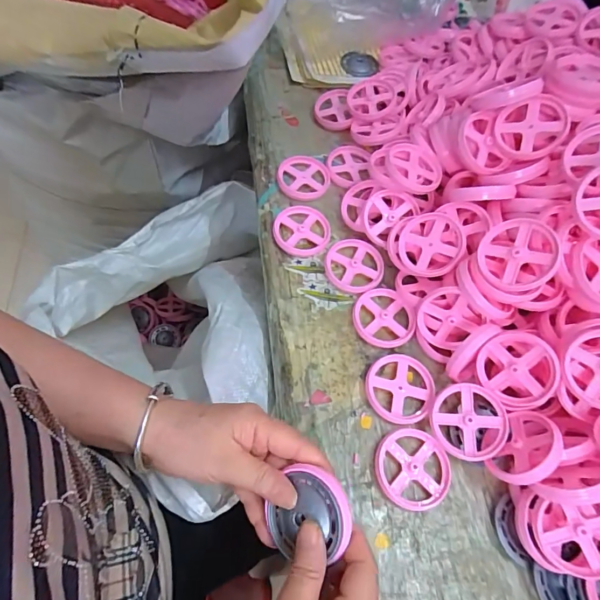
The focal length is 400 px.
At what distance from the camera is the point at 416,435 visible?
1.186ft

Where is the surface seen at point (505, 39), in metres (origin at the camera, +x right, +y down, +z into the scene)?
(0.298, -0.378, 0.580)

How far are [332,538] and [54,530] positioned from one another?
0.162 metres

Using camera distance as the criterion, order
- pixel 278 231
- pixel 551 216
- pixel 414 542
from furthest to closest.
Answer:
1. pixel 278 231
2. pixel 551 216
3. pixel 414 542

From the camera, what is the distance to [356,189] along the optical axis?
1.607 ft

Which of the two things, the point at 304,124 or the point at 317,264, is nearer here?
the point at 317,264

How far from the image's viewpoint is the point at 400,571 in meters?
0.317

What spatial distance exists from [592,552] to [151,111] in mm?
606

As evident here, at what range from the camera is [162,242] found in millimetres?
599

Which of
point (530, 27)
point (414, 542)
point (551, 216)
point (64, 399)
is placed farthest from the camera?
point (530, 27)

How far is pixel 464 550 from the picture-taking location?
0.330 m

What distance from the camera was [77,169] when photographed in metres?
0.594

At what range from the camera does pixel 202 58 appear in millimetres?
370

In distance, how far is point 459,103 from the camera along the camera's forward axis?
53.6 centimetres

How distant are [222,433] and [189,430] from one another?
2.2 centimetres

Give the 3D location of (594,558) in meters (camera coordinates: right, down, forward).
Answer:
(0.222, 0.194, 0.301)

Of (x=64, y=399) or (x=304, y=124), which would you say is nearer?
(x=64, y=399)

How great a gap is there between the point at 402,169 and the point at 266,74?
30.0cm

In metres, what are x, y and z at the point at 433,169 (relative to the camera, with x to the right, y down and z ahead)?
(0.152, -0.148, 0.457)

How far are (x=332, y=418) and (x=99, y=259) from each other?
1.192 ft

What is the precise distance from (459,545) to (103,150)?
60.7 cm

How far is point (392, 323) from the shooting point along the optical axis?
41.6cm

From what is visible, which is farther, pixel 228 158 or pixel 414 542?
pixel 228 158
